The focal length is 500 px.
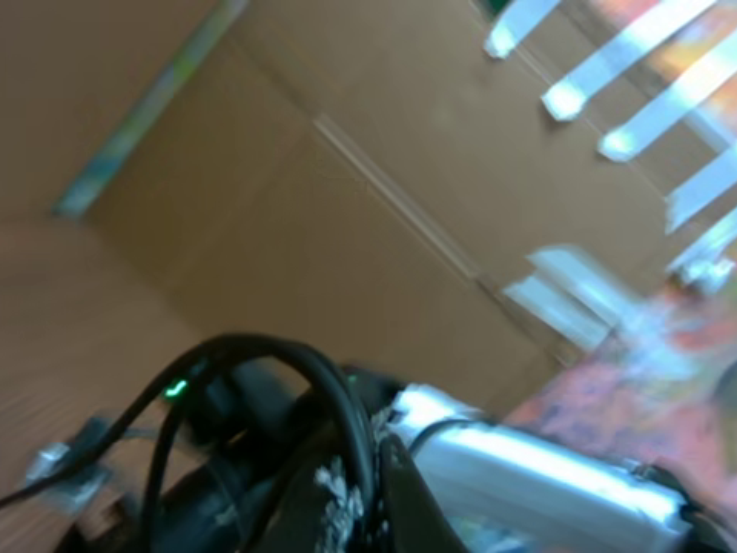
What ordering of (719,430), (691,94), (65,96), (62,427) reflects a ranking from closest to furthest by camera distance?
(62,427) < (65,96) < (691,94) < (719,430)

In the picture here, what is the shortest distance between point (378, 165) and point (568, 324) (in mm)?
413

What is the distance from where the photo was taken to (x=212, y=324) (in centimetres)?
92.3

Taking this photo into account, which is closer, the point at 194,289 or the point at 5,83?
the point at 5,83

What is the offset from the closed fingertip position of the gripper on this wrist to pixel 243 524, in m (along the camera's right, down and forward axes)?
(-0.081, 0.127, 0.227)

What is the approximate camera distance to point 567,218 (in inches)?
31.53

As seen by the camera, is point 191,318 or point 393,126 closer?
point 393,126

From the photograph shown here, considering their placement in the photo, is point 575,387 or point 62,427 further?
point 575,387

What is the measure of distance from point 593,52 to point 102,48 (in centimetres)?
71.5

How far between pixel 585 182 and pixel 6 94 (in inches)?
32.02

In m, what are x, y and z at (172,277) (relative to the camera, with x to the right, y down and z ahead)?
(-0.361, 0.001, 0.922)

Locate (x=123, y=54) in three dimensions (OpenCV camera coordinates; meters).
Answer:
(-0.353, -0.320, 0.716)

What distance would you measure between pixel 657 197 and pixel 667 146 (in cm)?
7.8

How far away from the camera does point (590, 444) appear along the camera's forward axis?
87.4 centimetres

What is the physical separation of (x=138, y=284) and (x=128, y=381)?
0.814ft

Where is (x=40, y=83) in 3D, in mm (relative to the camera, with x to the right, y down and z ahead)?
(-421, -248, 638)

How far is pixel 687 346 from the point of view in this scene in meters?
0.820

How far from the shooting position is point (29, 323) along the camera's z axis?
2.170 feet

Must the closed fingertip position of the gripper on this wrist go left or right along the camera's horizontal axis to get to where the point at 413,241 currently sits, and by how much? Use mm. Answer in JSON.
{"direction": "right", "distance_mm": 76}

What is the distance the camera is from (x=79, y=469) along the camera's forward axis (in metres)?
0.287

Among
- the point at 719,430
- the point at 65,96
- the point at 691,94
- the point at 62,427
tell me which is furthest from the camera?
the point at 719,430

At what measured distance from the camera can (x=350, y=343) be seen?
88.4 centimetres

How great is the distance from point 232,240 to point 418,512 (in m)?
0.870

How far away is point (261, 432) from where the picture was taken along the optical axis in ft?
1.093

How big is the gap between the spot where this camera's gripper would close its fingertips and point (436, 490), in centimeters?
24.4

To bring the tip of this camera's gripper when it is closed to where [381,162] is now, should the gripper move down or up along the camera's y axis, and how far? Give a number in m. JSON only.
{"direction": "up", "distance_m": 0.223}

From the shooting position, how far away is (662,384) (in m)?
0.837
